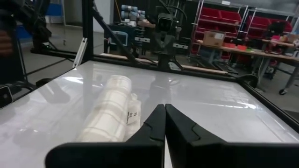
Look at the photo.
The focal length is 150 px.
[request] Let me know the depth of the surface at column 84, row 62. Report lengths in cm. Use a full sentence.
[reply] The camera sees the surface at column 84, row 62 at a depth of 68.1cm.
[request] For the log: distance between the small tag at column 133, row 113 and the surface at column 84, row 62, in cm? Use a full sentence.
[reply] The direct distance between the small tag at column 133, row 113 and the surface at column 84, row 62 works out to 46.6cm.
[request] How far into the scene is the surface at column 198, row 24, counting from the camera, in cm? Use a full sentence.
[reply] The surface at column 198, row 24 lies at roughly 340.1cm from the camera.
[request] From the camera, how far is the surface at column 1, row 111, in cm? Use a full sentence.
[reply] The surface at column 1, row 111 is at a depth of 31.7cm.
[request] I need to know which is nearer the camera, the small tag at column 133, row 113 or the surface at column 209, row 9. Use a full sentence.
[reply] Of the surface at column 209, row 9 and the small tag at column 133, row 113, the one nearer the lens is the small tag at column 133, row 113.
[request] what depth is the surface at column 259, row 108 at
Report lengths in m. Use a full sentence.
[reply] Looking through the camera, the surface at column 259, row 108 is about 0.486m away.
